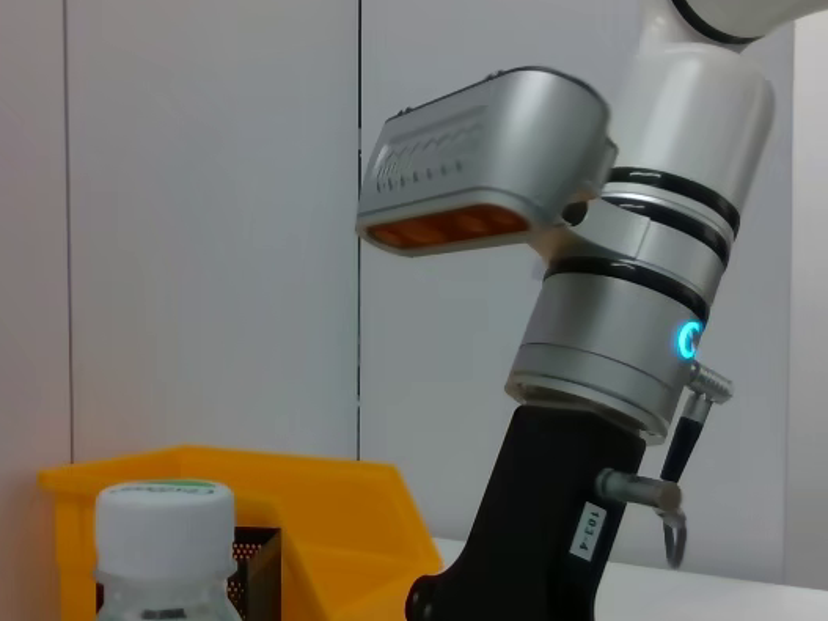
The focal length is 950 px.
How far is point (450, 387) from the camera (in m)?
0.95
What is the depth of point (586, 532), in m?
0.35
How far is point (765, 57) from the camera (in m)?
0.81
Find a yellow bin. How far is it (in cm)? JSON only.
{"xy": [357, 544], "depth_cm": 63.2}
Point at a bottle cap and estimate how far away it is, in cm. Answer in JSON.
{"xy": [165, 530], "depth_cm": 20.7}
